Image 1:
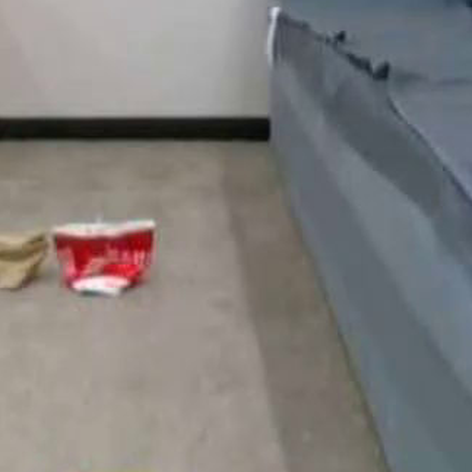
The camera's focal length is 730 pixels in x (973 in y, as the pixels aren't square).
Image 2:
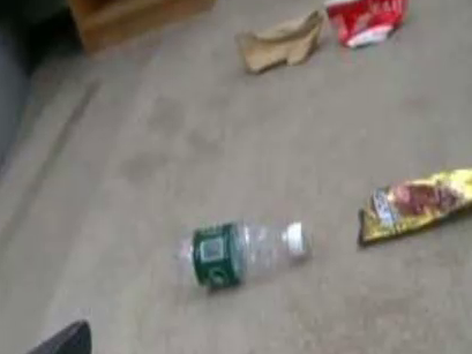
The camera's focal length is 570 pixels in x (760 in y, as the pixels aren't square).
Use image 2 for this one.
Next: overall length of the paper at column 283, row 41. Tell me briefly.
Around 17.1 centimeters long.

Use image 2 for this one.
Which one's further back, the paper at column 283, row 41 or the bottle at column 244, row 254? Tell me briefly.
Probably the paper.

